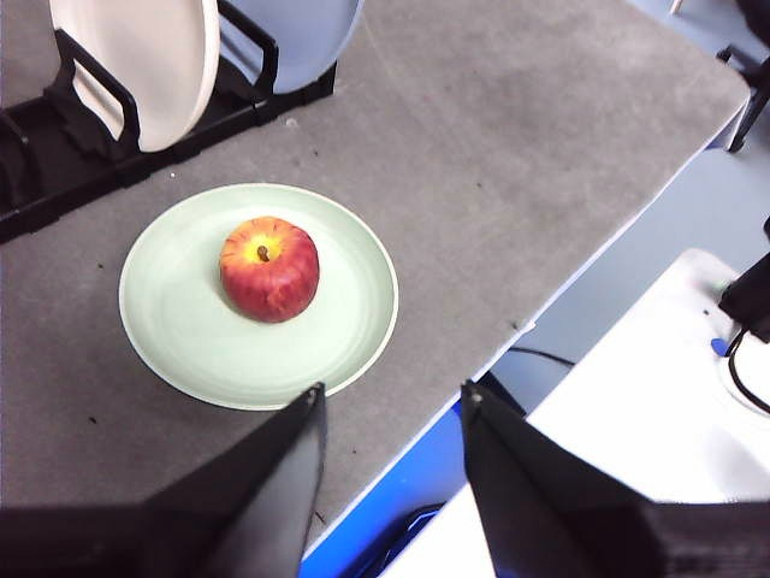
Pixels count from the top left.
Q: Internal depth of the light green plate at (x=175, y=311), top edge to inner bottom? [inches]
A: 0.8
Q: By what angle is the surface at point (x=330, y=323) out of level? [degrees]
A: 2
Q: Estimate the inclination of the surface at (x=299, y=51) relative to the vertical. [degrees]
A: 42
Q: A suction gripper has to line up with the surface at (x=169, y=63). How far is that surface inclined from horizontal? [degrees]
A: 69
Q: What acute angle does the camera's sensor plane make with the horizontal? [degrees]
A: 34
